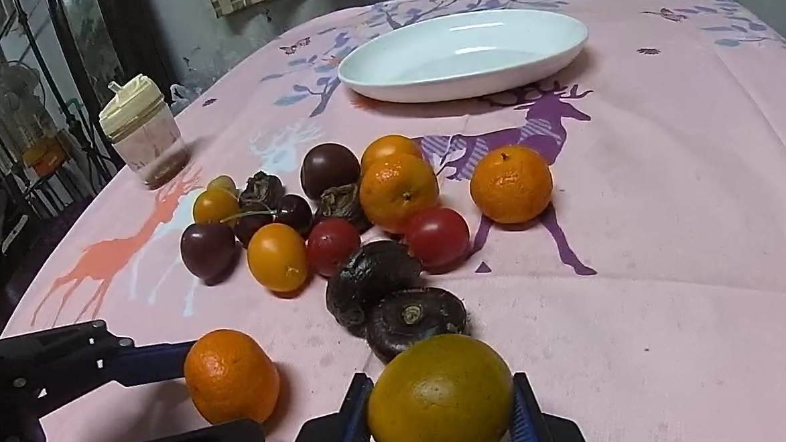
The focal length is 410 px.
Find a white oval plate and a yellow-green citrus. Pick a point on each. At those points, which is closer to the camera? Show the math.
White oval plate: at (464, 53), depth: about 40.7 cm
Yellow-green citrus: at (439, 399), depth: about 9.7 cm
Comparison: 9.7 < 40.7
Closer: yellow-green citrus
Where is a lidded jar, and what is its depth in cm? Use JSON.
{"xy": [143, 131], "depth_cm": 33.7}
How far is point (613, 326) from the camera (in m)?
0.160
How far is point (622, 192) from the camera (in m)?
0.213
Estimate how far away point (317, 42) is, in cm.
58.6
